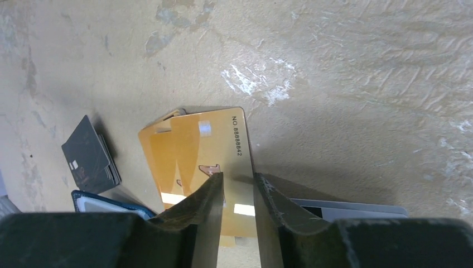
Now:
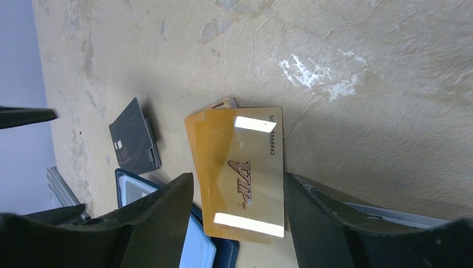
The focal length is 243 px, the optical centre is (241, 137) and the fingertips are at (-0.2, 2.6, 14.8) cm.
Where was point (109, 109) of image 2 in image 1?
[60, 129]
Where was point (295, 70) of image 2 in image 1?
[235, 79]
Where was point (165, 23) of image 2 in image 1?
[109, 37]
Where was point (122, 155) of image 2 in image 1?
[79, 175]
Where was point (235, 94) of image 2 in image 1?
[184, 105]
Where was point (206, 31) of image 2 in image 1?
[150, 45]
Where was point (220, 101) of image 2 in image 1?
[171, 113]
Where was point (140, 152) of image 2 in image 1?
[97, 170]
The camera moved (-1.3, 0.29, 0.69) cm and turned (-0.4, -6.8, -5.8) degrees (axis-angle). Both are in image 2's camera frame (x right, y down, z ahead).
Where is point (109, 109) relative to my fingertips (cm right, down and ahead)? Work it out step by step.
Same point in image 1: (60, 129)
Lens distortion: small
With the camera's turn undone = (60, 129) rotated by (0.4, 6.8, 5.8) degrees = (103, 112)
Parallax in x = 103 - 109 = -6 px, too small to triangulate
Depth ≈ 31.9 cm
Right of the camera = (x - centre x) × depth / focal length = (109 - 241) × 31.9 / 243 = -17.3 cm
Down from the camera = (y - centre y) × depth / focal length = (109 - 137) × 31.9 / 243 = -3.7 cm
From the fingertips = (right, down, depth) - fingertips = (-17.3, -3.7, 31.9) - (-0.2, 2.6, 14.8) = (-17.1, -6.3, 17.1) cm
If I closed now, would that point be between the fingertips? no
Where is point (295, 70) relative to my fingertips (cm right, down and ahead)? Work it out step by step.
Same point in image 1: (235, 79)
Lens distortion: small
With the camera's turn undone = (235, 79) rotated by (0.4, 6.8, 5.8) degrees = (270, 78)
Parallax in x = 270 - 295 = -25 px
Pixels from centre = 270 - 241 = 29 px
Depth = (focal length × move right - pixels from centre × move ahead) / parallax = (243 × (-1.3) - 29 × 0.69) / (-25) = (-315.9 - 20.01) / (-25) = -335.91 / (-25) = 13.4 cm
Right of the camera = (x - centre x) × depth / focal length = (295 - 241) × 13.4 / 243 = 3.0 cm
Down from the camera = (y - centre y) × depth / focal length = (70 - 137) × 13.4 / 243 = -3.7 cm
From the fingertips = (right, down, depth) - fingertips = (3.0, -3.7, 13.4) - (-0.2, 2.6, 14.8) = (3.2, -6.3, -1.4) cm
If I closed now, would that point be between the fingertips? no
